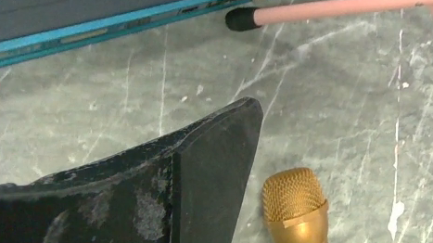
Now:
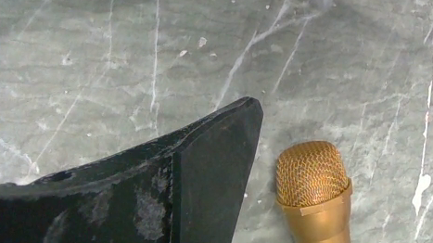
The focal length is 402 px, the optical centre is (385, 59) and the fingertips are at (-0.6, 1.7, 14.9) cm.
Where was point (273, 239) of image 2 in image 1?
out of view
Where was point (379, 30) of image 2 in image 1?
[348, 76]
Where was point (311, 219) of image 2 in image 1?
[292, 231]
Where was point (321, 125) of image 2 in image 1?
[301, 158]
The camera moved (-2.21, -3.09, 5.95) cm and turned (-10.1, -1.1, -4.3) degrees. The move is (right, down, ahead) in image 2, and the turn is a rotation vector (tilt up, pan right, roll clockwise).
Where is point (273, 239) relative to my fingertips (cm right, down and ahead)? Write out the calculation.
In image 1: out of view, so can't triangulate
Estimated depth ~ 26.9 cm
Right of the camera ~ -7.6 cm
Down from the camera ~ 12.2 cm
Offset = (right, down, depth) - fingertips = (-7.6, 12.2, 26.9) - (-0.6, 1.7, 14.9) = (-7.0, 10.5, 12.0) cm
Between the fingers? no
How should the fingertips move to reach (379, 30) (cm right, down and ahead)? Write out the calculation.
In image 1: (348, 76)
Lens distortion: small
Corrected for the turn = (348, 76) rotated by (10.1, 1.1, 4.3) degrees = (357, 2)
Shift in y = 2 - 30 = -28 px
Pixels from centre = 2 - 59 = -57 px
Depth = (focal length * move down - pixels from centre * move ahead) / shift = (402 * (-3.09) - (-57) * 5.95) / (-28) = (-1242.18 - (-339.15)) / (-28) = -903.03 / (-28) = 32.3 cm
Right of the camera = (x - centre x) * depth / focal length = (379 - 385) * 32.3 / 402 = -0.5 cm
Down from the camera = (y - centre y) * depth / focal length = (30 - 59) * 32.3 / 402 = -2.3 cm
Offset = (right, down, depth) - fingertips = (-0.5, -2.3, 32.3) - (-0.6, 1.7, 14.9) = (0.1, -4.0, 17.4) cm
Between the fingers? no
